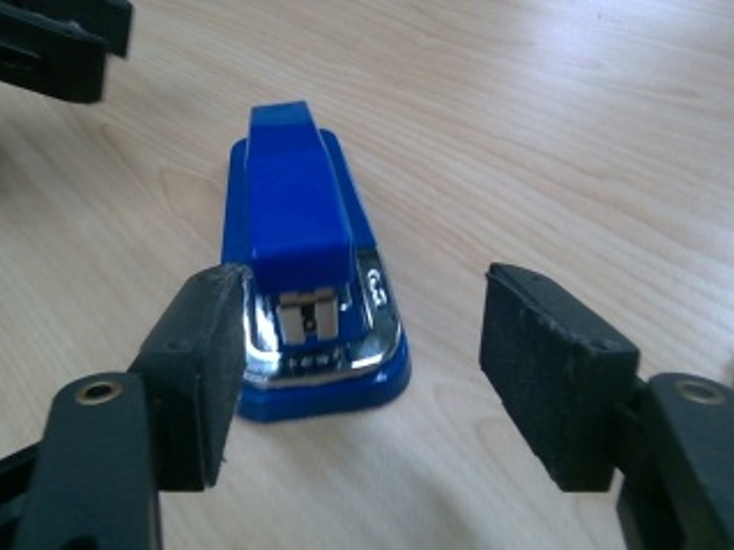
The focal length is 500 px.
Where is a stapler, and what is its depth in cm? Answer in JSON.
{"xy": [327, 364], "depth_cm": 14.1}
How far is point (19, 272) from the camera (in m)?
0.193
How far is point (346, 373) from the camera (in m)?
0.141
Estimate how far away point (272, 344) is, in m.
0.145
